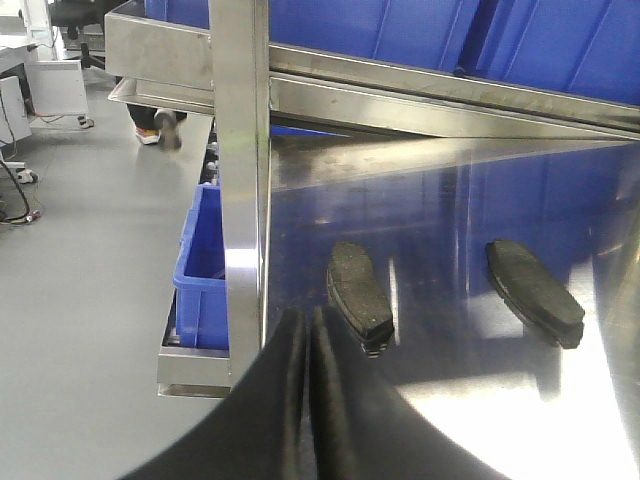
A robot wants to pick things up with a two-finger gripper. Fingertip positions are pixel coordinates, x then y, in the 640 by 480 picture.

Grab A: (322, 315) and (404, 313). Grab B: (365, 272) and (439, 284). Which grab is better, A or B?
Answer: A

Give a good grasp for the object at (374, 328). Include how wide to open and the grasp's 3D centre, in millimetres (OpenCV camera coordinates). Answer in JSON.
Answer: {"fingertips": [[314, 291], [391, 287]], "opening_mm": 57, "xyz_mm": [32, 52, 356]}

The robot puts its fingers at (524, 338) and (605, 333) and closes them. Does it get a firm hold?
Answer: No

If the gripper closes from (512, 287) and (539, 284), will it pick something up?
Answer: No

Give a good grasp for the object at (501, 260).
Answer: [[464, 272], [574, 280]]

